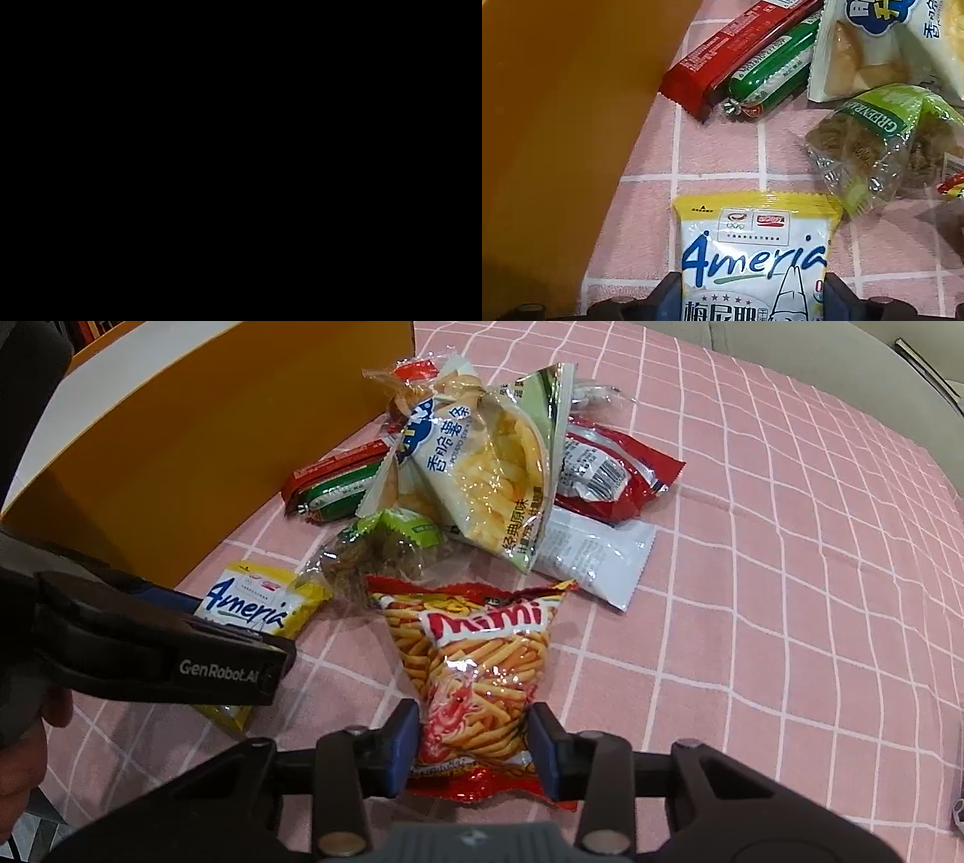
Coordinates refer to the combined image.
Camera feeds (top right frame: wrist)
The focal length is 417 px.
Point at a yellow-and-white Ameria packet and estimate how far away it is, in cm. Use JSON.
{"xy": [754, 292], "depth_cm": 14.8}
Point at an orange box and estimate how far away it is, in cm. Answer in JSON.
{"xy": [503, 125], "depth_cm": 9.3}
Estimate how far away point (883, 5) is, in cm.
15.2
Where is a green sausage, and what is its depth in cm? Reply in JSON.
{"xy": [771, 69], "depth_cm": 18.1}
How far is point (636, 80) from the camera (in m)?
0.17
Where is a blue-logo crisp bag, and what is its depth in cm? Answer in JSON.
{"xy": [866, 19], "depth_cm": 16.2}
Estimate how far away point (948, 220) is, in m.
0.18
